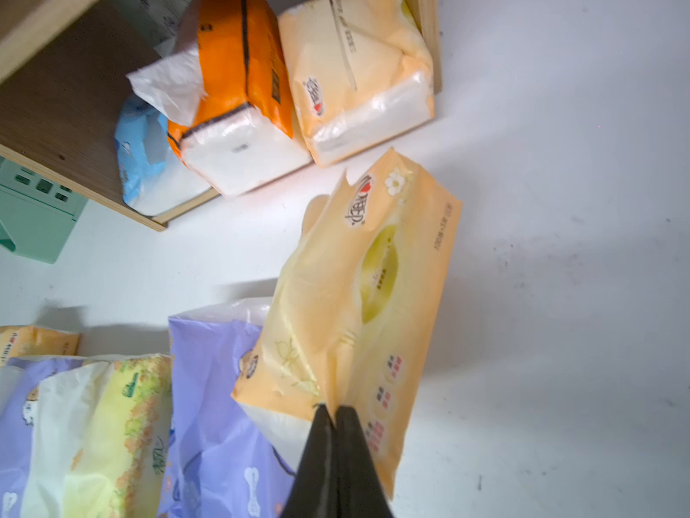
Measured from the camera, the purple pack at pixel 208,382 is 0.183 meters away.
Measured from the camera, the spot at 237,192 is 0.259 meters away.
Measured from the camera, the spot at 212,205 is 0.304 meters away.
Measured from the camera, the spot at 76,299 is 0.337 meters away.
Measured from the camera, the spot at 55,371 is 0.220 meters away.
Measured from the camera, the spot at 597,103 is 0.206 meters away.
